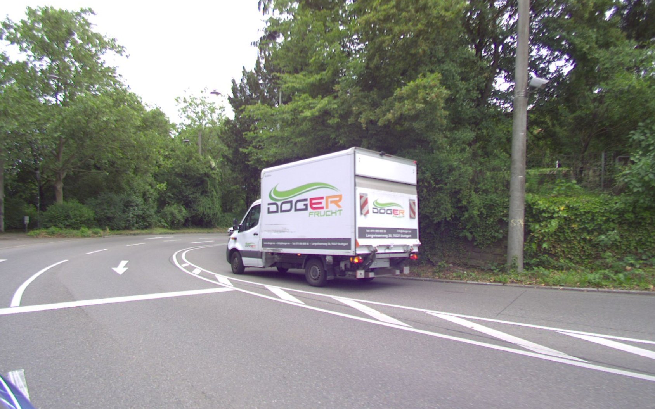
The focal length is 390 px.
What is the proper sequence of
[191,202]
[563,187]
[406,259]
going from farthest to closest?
[191,202] > [563,187] > [406,259]

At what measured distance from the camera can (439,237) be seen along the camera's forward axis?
30.3ft

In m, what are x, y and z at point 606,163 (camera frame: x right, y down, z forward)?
(8.22, -1.17, 11.64)

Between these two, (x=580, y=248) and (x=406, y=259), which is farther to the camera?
(x=580, y=248)

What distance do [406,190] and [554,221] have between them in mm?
4093

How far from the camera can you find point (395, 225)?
8.00 meters

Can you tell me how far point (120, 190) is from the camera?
34.3 m

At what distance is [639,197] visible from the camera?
28.2 ft

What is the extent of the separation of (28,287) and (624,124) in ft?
53.0

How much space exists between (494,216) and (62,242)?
26.5 meters

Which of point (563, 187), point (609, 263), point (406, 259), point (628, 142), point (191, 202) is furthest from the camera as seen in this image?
point (191, 202)

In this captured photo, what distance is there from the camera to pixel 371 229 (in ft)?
25.6

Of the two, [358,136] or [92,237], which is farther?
[92,237]

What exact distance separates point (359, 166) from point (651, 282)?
6.25 metres

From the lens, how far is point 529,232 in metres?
9.99

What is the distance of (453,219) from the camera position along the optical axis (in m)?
10.9

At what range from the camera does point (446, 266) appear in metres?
11.0

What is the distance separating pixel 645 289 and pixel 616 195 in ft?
8.21

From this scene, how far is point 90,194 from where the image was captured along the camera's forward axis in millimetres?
34208

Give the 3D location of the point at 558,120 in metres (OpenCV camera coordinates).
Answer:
(8.52, -3.02, 14.49)

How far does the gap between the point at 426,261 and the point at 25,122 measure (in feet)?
83.8

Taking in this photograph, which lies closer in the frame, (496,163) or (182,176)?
(496,163)

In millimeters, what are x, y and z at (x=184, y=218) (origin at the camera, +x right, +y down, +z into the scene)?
(-15288, 1392, 40935)
